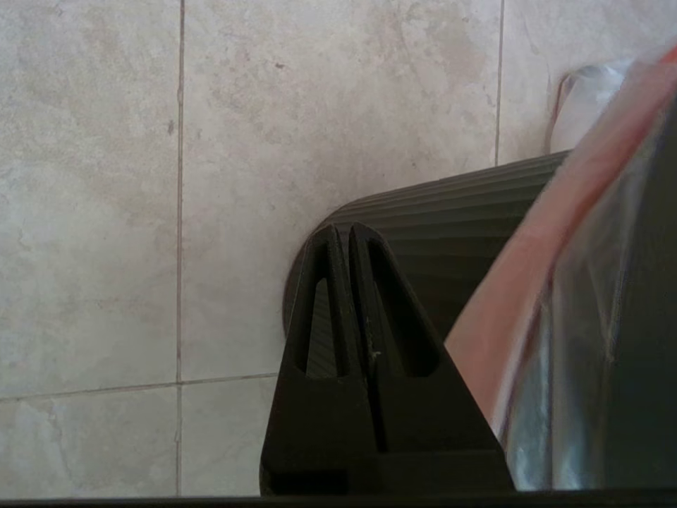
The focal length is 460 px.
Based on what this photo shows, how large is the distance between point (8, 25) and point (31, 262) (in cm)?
16.5

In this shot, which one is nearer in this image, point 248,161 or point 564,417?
point 564,417

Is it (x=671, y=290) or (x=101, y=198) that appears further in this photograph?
(x=101, y=198)

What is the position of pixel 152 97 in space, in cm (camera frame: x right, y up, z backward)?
(-14.1, 11.9, -33.8)

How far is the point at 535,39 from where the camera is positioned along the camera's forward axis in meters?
0.485

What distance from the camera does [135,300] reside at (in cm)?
33.6

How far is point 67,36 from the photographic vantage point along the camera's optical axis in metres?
0.319

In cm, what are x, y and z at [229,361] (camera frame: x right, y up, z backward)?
(-9.0, -8.7, -36.6)

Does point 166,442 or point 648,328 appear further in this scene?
point 166,442

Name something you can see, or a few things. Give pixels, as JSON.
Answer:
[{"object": "bin", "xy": [452, 211]}]

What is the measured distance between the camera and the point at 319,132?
393mm

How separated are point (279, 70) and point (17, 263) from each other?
247mm

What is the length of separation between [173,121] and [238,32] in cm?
9.1

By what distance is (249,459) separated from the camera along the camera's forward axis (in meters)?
0.375

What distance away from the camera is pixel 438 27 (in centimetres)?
43.6

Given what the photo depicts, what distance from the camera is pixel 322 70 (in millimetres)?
392

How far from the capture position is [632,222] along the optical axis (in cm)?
10.2

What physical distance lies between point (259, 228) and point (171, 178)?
79 millimetres
